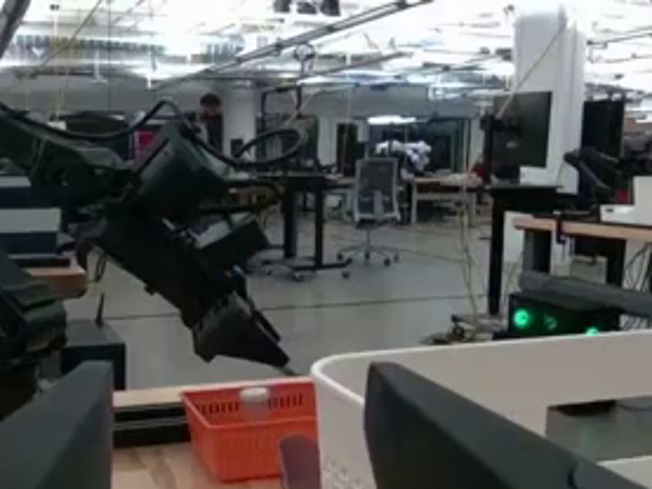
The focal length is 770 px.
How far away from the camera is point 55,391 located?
8.9 cm

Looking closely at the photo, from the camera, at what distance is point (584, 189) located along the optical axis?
3.926 metres

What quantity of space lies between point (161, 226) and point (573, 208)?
3.579m

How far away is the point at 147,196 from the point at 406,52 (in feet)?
19.586

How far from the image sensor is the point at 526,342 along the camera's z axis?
1.008 ft

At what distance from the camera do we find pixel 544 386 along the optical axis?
1.016 ft

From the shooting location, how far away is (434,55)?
6486 mm

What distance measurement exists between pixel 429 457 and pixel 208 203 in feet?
2.013

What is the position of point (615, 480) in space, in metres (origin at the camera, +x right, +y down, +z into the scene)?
(0.026, 0.022, 0.077)

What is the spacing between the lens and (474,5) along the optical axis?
6.154m

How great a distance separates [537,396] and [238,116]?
5.967 meters

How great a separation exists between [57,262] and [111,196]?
55.33 inches

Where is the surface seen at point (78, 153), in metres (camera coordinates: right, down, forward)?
(-0.226, -0.084, 0.674)

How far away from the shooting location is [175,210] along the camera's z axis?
67.6 cm

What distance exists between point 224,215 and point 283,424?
200mm

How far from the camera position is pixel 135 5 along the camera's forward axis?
18.262ft

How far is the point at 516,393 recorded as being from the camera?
1.001 ft

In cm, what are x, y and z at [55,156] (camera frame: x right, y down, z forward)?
(-25.1, -8.3, 68.1)
